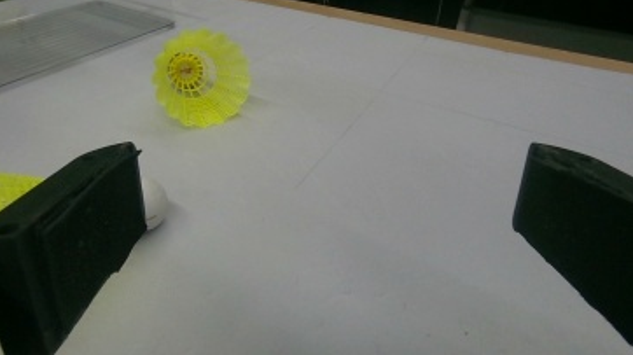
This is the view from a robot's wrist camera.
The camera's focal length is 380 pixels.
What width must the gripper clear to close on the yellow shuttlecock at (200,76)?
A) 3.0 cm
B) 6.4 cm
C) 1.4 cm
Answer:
B)
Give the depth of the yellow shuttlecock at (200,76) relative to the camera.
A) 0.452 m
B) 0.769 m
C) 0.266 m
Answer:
C)
